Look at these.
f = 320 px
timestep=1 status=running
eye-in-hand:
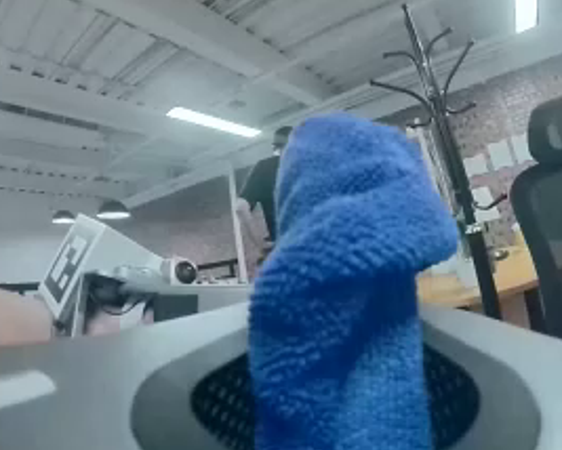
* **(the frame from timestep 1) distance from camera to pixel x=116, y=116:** 3435 mm.
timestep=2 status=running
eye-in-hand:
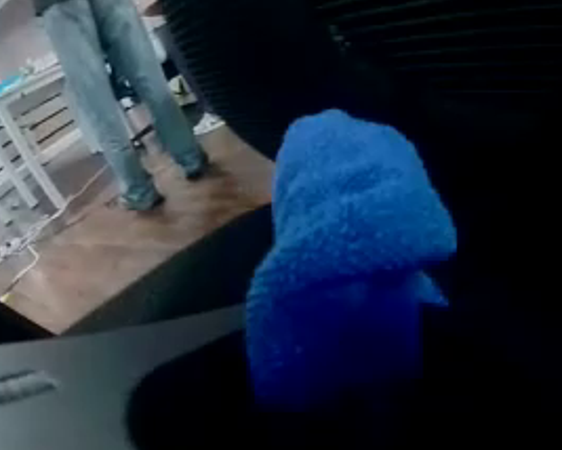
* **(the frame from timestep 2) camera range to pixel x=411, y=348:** 73 mm.
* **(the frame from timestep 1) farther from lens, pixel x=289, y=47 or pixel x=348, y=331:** Pixel x=289, y=47.
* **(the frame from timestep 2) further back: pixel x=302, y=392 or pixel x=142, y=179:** Pixel x=142, y=179.
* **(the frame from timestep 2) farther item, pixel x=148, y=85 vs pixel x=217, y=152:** Pixel x=217, y=152.
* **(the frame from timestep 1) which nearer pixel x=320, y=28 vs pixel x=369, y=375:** Pixel x=369, y=375.
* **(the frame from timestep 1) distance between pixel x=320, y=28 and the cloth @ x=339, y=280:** 3007 mm.
